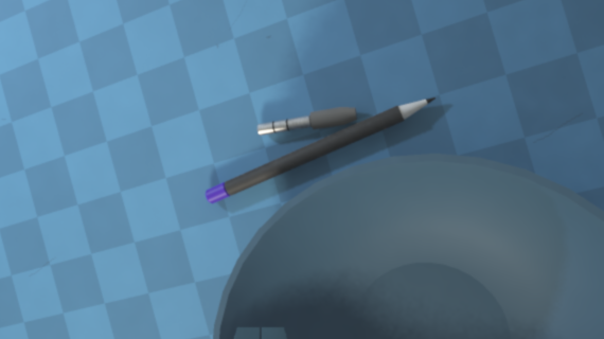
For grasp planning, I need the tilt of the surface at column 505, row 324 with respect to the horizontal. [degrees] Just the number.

3

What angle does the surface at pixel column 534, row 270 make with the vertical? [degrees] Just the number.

56

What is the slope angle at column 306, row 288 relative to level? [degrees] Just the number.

39

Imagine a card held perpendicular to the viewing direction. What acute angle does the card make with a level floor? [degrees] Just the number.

13

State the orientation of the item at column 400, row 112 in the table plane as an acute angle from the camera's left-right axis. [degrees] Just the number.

23

